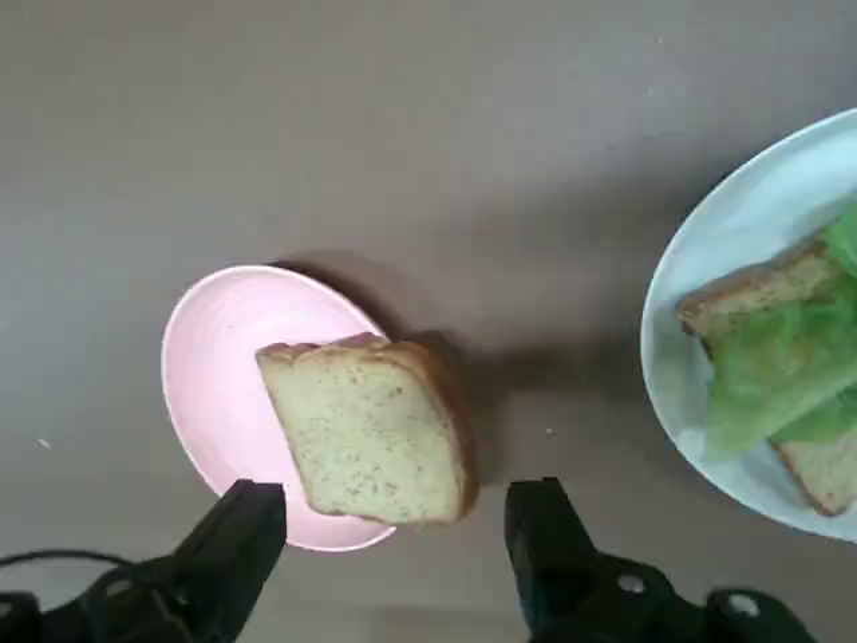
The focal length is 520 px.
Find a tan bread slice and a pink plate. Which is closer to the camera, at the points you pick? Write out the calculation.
Tan bread slice: at (367, 429), depth: about 28.5 cm
Pink plate: at (208, 383), depth: about 36.5 cm
Comparison: 28.5 < 36.5
Answer: tan bread slice
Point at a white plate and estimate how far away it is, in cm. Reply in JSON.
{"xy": [723, 255], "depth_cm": 22.7}
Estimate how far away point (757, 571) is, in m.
0.273
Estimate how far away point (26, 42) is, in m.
0.348
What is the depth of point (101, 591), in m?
0.090
